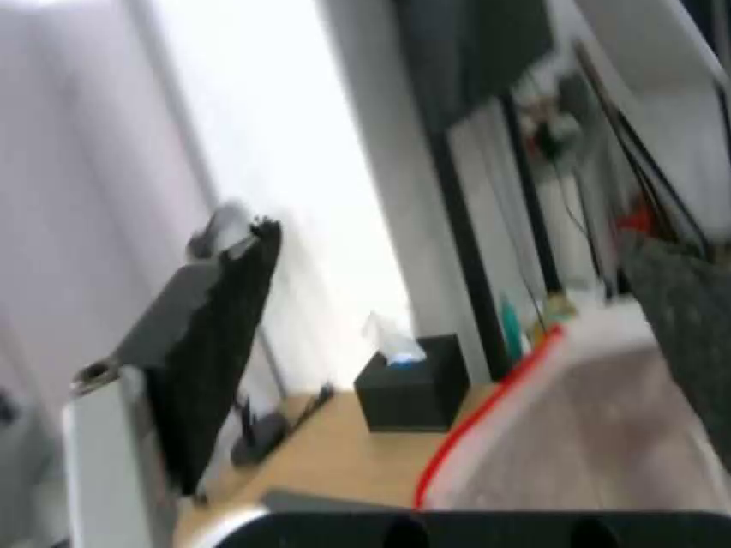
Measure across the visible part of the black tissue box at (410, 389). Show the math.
Real span ~ 23.0 cm
Endpoints: (360, 403), (467, 374)
Apparent span = sqrt((467 - 360)**2 + (403 - 374)**2) = 111 px
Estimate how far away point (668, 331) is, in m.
0.101
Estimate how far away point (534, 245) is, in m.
1.319
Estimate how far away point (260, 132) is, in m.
1.021
